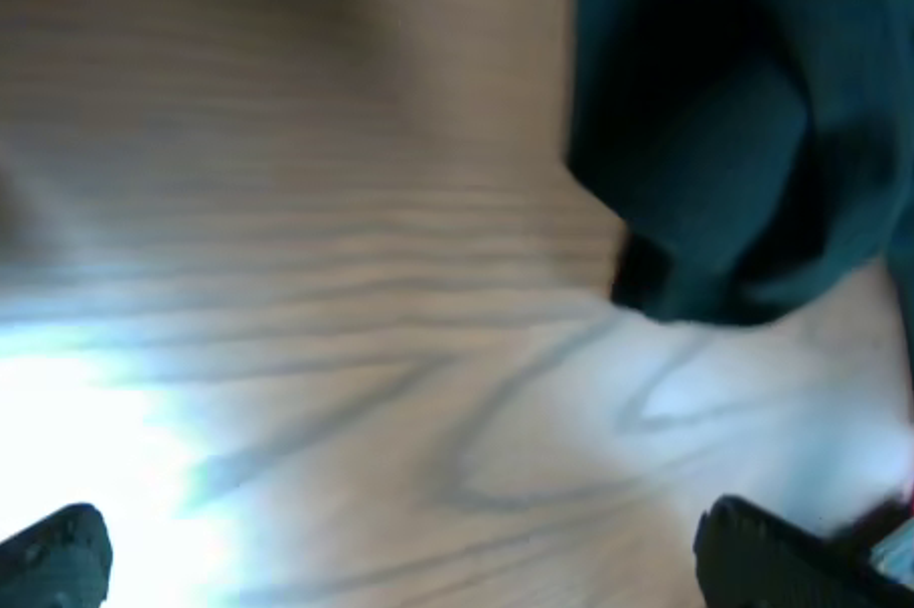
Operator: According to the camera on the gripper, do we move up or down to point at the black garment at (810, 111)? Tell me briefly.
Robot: Camera frame says up.
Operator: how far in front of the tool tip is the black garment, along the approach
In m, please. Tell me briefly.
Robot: Estimated 0.106 metres.
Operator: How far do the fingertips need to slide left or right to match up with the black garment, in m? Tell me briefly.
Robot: Best guess: 0.108 metres right.
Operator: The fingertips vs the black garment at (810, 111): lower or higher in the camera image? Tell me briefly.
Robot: The fingertips are lower in the camera image.
